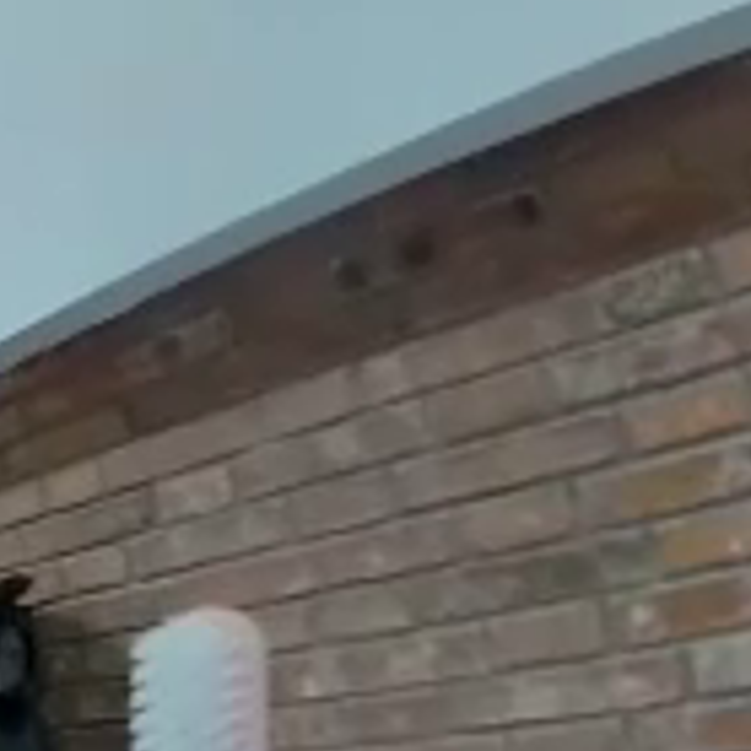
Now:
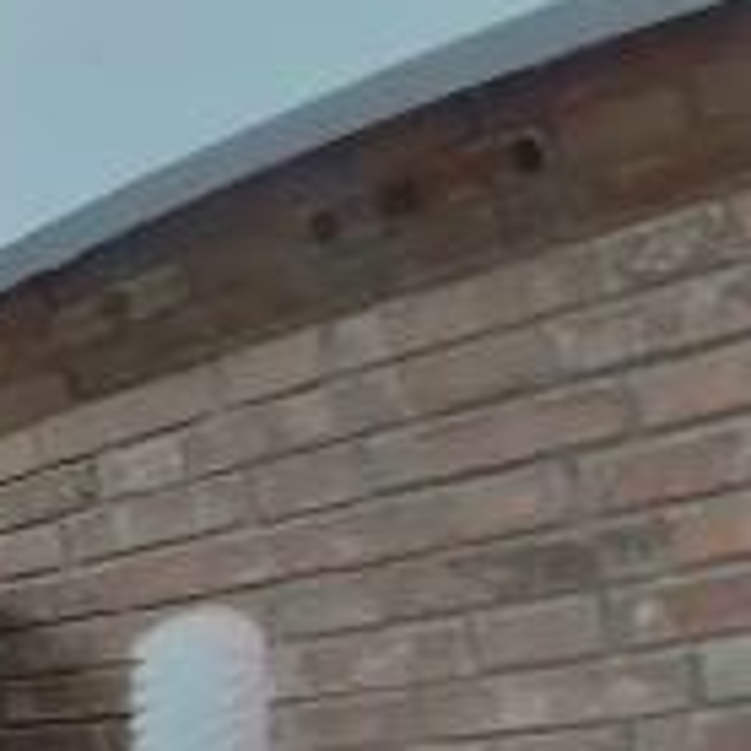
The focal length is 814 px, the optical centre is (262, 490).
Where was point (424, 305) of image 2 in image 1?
[439, 346]
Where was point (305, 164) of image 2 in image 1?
[332, 222]
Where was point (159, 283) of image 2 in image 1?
[205, 329]
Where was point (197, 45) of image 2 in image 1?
[232, 127]
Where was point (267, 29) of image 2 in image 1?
[292, 113]
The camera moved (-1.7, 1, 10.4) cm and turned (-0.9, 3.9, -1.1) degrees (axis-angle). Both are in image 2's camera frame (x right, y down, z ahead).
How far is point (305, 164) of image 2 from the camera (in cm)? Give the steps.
Same point in image 1: (332, 222)
Lens distortion: too large to triangulate
Depth ≈ 73.8 cm
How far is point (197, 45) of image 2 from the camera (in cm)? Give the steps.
Same point in image 1: (232, 127)
Lens distortion: too large to triangulate
Depth ≈ 62.2 cm
